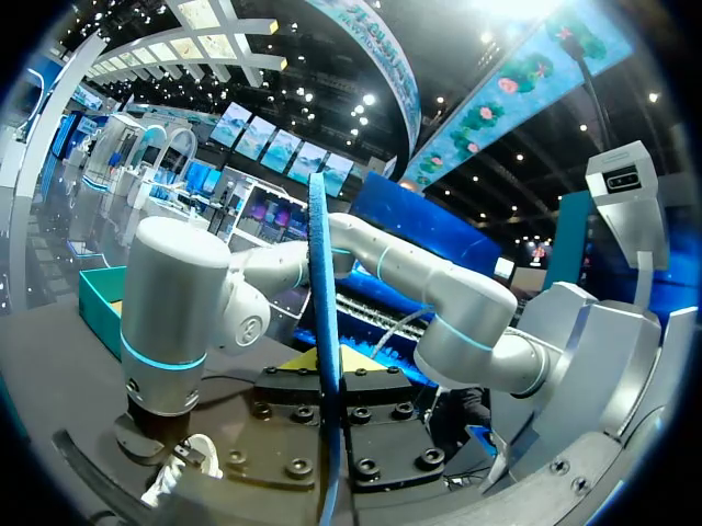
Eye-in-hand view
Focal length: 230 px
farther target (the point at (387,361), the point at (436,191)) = the point at (436,191)
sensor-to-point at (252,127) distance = 6.0 metres
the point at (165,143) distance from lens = 3.8 metres
